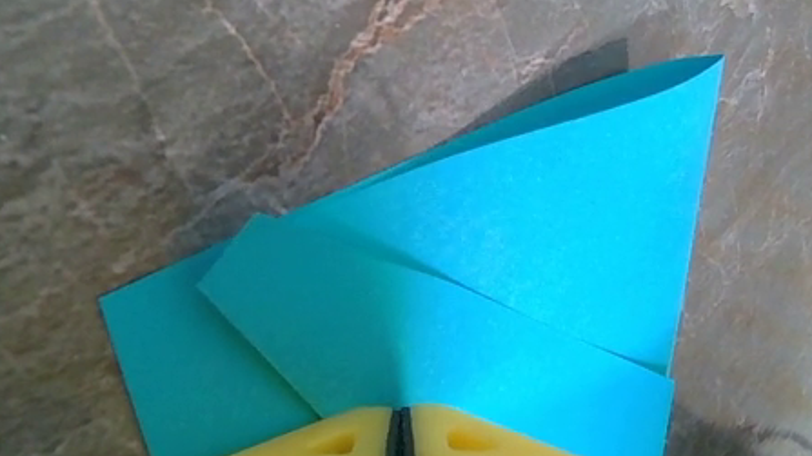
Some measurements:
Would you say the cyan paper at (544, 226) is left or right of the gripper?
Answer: right
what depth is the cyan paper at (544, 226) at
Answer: 9.6 centimeters
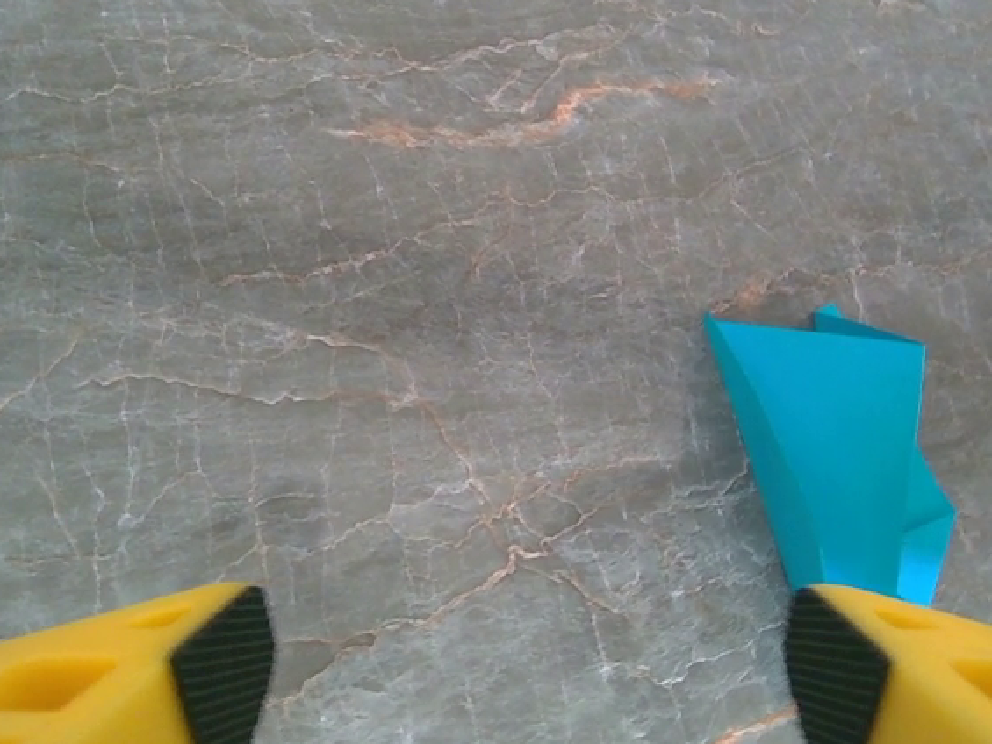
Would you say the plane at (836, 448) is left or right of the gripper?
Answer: right
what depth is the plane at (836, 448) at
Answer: 26.0 centimeters
